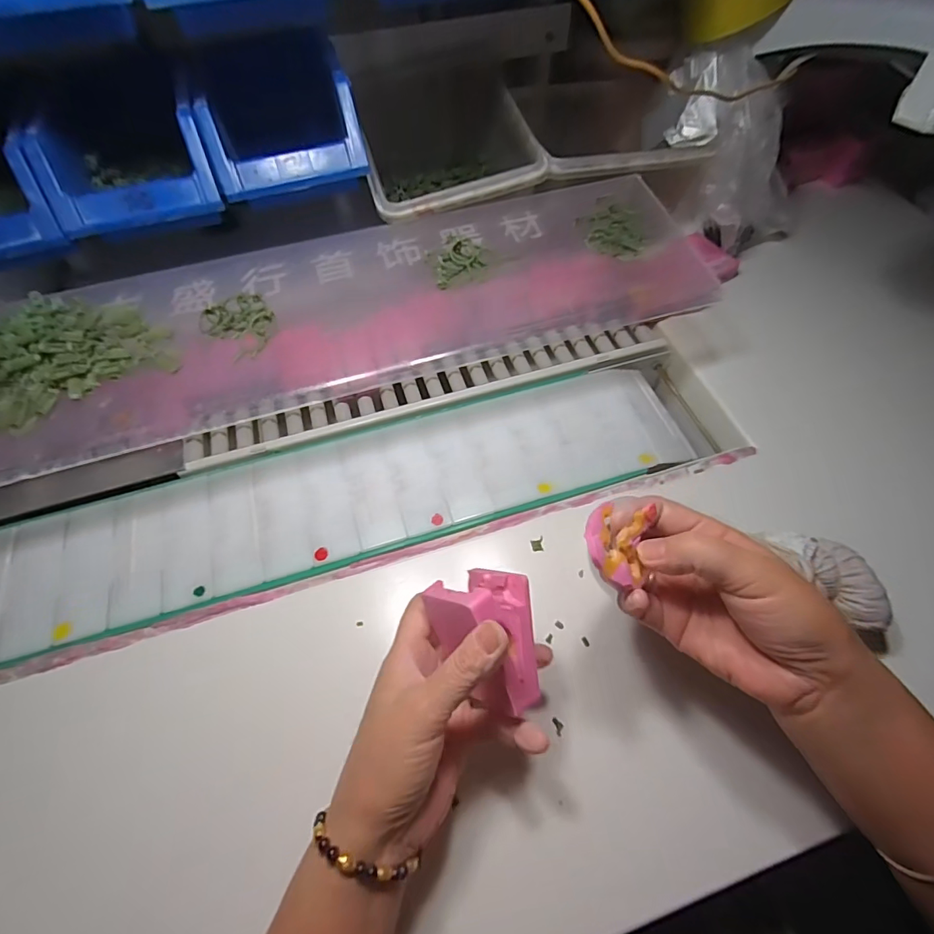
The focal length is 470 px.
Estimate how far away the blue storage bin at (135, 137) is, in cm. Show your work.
Opposite edges: (83, 66), (136, 230)
Real span ≈ 14.6 cm
Span in the image = sqrt((136 - 83)^2 + (230 - 66)^2) = 172 px
Depth = focal length * real span / span in the image = 470 * 14.6 / 172 = 39.9 cm
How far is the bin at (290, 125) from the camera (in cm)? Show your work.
Opposite edges: (259, 35), (295, 192)
Real span ≈ 14.3 cm
Span in the image = sqrt((295 - 259)^2 + (192 - 35)^2) = 161 px
Depth = focal length * real span / span in the image = 470 * 14.3 / 161 = 41.7 cm
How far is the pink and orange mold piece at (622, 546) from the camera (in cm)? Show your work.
Opposite edges: (611, 503), (611, 586)
Real span ≈ 4.4 cm
Span in the image = 586 - 503 = 83 px
Depth = focal length * real span / span in the image = 470 * 4.4 / 83 = 24.9 cm
